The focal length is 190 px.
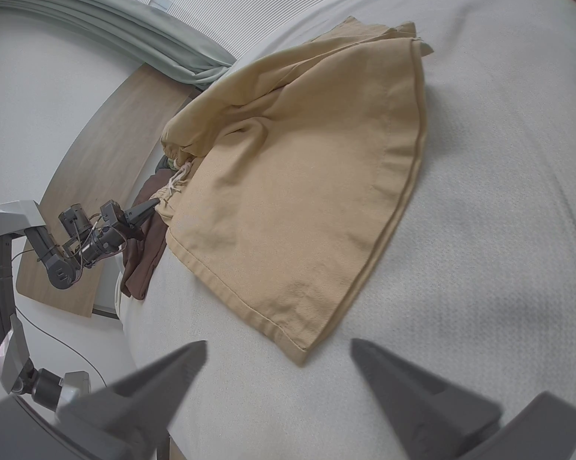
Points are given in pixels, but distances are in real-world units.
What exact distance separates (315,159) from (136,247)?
1.481ft

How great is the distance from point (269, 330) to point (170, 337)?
0.173m

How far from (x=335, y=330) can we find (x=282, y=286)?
0.145ft

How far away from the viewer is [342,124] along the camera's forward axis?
136 mm

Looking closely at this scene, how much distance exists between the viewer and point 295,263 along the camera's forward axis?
0.119 meters

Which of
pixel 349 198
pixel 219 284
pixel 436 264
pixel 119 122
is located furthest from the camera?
pixel 119 122

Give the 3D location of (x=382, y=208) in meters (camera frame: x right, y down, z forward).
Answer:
(0.049, -0.012, 0.095)

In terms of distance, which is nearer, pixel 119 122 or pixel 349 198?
pixel 349 198

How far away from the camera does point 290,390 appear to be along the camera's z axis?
8.4 cm

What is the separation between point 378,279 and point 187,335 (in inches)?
7.44

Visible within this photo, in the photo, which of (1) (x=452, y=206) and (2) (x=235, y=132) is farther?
(2) (x=235, y=132)

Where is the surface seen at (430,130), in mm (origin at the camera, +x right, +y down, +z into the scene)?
(82, -58, 90)

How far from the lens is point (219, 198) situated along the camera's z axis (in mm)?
178

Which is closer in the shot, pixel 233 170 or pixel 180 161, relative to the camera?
pixel 233 170

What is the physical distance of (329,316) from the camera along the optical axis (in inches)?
3.56

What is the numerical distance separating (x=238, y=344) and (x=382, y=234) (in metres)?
0.118

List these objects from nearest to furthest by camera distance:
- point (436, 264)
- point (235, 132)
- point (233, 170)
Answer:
point (436, 264) → point (233, 170) → point (235, 132)

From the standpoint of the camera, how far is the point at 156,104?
0.873 metres

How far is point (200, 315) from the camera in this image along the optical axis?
0.165 metres

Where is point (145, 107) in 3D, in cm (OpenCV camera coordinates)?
(-79.0, -71.4, 82.8)

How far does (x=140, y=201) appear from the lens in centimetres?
44.3

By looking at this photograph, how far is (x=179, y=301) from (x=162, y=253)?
18.4 cm

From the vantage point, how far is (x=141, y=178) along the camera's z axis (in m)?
0.825
